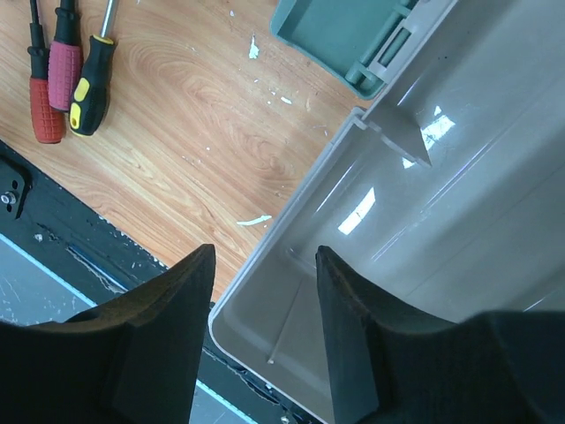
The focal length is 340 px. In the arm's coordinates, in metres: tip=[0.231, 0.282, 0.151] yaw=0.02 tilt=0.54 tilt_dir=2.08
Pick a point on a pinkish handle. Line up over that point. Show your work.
Pinkish handle: at (65, 57)
Going straight down, the gripper lands at: (284, 224)
Offset right in the picture ≈ -0.206 m
Offset up in the picture ≈ 0.082 m
Picture right, in the arm's axes = (cos(yaw), sin(yaw)) = (cos(0.02), sin(0.02)) = (1.000, 0.020)
Picture up, in the arm's axes = (-sin(yaw), cos(yaw)) = (-0.020, 1.000)
Move = offset right · picture right + offset up · picture up = -0.206 · (1.000, 0.020) + 0.082 · (-0.020, 1.000) = (-0.208, 0.078) m
Goal = tip + move = (0.231, 0.282) + (-0.208, 0.078) = (0.023, 0.360) m
Distance to move = √((-0.208)² + 0.078²) = 0.222 m
Already lined up (within 0.02 m)? 0.222 ≥ 0.02, so no
